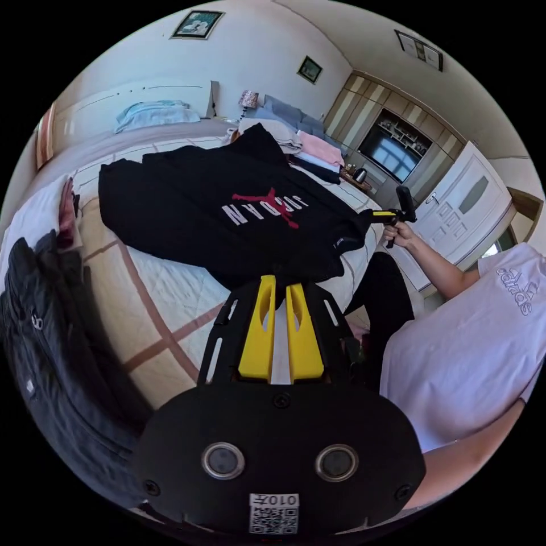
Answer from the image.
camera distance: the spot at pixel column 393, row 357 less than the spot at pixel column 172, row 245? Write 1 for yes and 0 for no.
0
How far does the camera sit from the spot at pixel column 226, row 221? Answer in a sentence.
I'd estimate 28.1 cm.
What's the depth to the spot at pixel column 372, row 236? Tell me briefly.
56.7 cm, roughly.
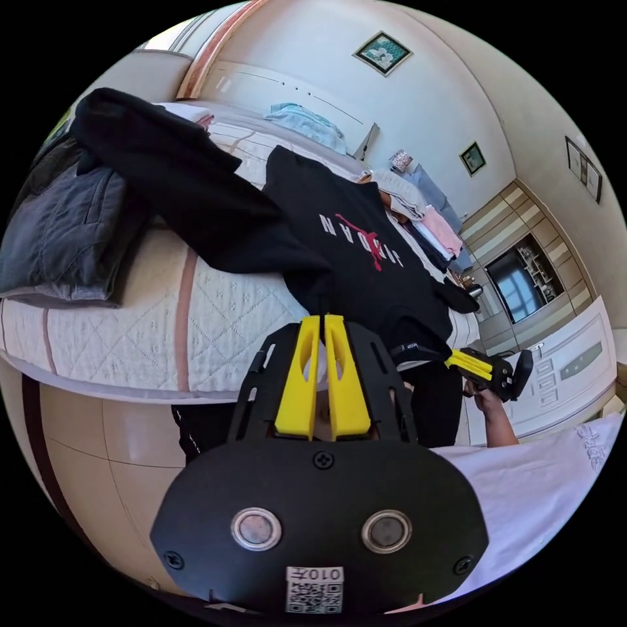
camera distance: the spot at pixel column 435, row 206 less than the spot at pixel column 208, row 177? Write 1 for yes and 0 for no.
0
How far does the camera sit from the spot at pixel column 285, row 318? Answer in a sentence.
I'd estimate 20.8 cm.
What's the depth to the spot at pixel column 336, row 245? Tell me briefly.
31.4 cm, roughly.
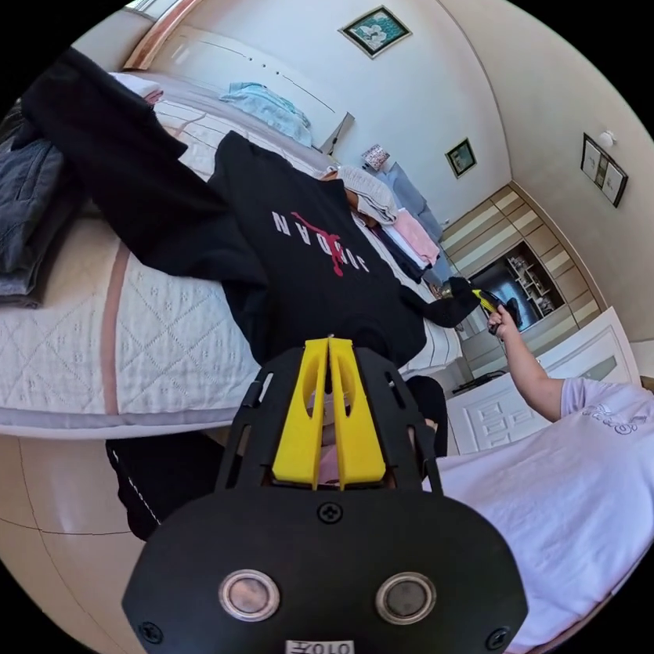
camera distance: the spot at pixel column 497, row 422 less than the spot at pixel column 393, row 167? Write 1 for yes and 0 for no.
1
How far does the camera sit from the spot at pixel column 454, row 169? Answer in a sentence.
I'd estimate 249.0 cm.
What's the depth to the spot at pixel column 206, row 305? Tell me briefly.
19.0 cm, roughly.
